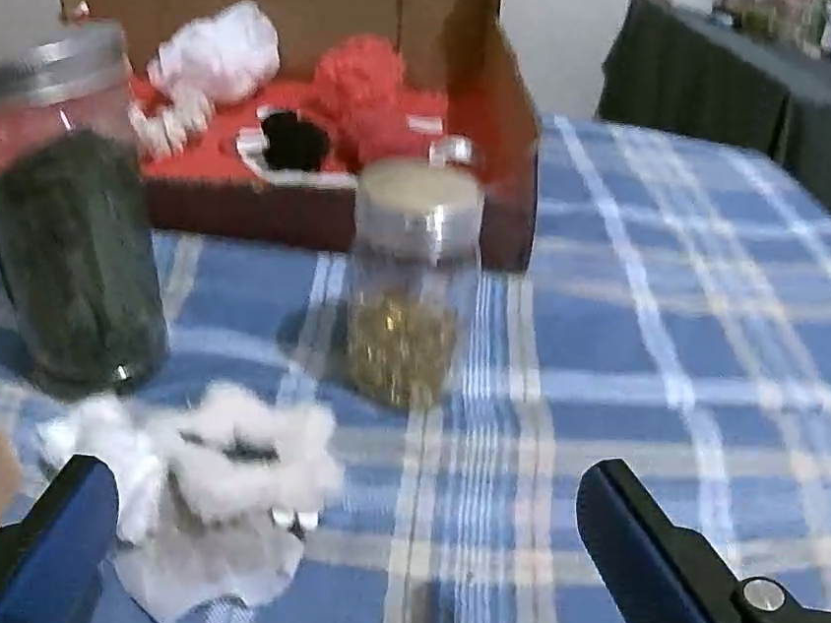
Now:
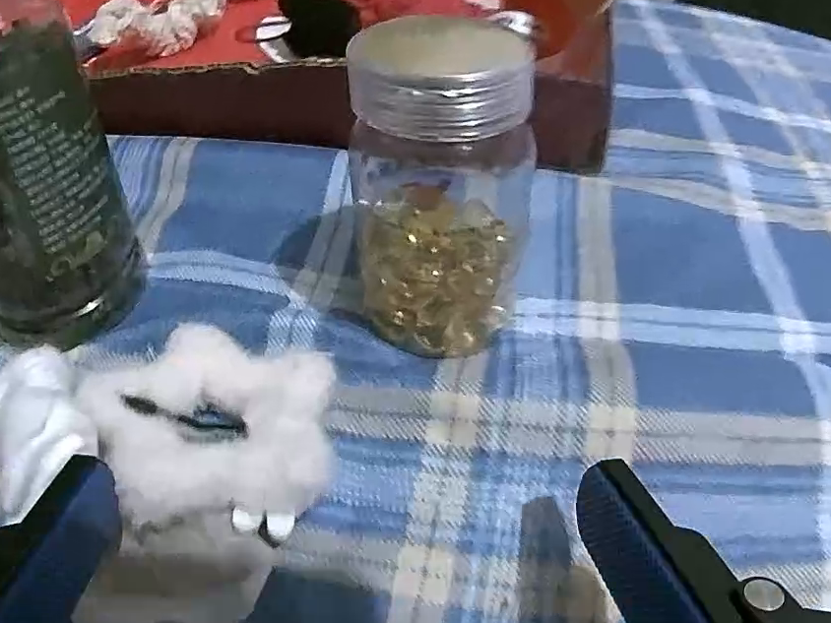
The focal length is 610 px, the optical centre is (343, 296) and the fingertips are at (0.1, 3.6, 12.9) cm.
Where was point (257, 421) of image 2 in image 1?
[284, 450]
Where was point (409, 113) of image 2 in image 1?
[396, 233]
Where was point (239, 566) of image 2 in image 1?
[278, 552]
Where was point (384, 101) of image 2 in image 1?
[380, 225]
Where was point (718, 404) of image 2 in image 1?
[618, 440]
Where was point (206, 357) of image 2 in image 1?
[236, 406]
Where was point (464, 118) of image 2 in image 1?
[434, 236]
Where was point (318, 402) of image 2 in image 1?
[327, 438]
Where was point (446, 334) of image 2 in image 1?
[412, 393]
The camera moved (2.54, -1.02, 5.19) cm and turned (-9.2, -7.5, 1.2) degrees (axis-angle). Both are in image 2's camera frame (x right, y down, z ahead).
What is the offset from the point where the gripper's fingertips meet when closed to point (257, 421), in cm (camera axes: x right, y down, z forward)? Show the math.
Match in image 1: (284, 450)
Lens distortion: small
With the camera's turn undone = (284, 450) rotated by (9.2, 7.5, -1.2) degrees = (367, 349)
Disparity in x = 367 − 257 = 110 px
Pixels from centre = 367 − 343 = 24 px
Depth = (focal length × move right − pixels from centre × move ahead) ÷ disparity = (610 × 2.54 − 24 × 5.19) ÷ 110 = (1549.4 − 124.56) ÷ 110 = 1424.84 ÷ 110 = 13.0 cm
Right of the camera = (x − centre x) × depth ÷ focal length = (257 − 343) × 13.0 ÷ 610 = -1.8 cm
Down from the camera = (y − centre y) × depth ÷ focal length = (421 − 296) × 13.0 ÷ 610 = 2.7 cm
Offset = (right, down, depth) − fingertips = (-1.8, 2.7, 13.0) − (0.1, 3.6, 12.9) = (-1.9, -0.9, 0.1) cm
Between the fingers? yes
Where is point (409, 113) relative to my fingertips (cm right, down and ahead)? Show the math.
Match in image 1: (396, 233)
Lens distortion: small
With the camera's turn undone = (396, 233) rotated by (9.2, 7.5, -1.2) degrees = (478, 127)
Disparity in x = 478 − 409 = 69 px
Pixels from centre = 478 − 343 = 135 px
Depth = (focal length × move right − pixels from centre × move ahead) ÷ disparity = (610 × 2.54 − 135 × 5.19) ÷ 69 = (1549.4 − 700.65) ÷ 69 = 848.75 ÷ 69 = 12.3 cm
Right of the camera = (x − centre x) × depth ÷ focal length = (409 − 343) × 12.3 ÷ 610 = 1.3 cm
Down from the camera = (y − centre y) × depth ÷ focal length = (113 − 296) × 12.3 ÷ 610 = -3.7 cm
Offset = (right, down, depth) − fingertips = (1.3, -3.7, 12.3) − (0.1, 3.6, 12.9) = (1.2, -7.3, -0.6) cm
Between the fingers? no
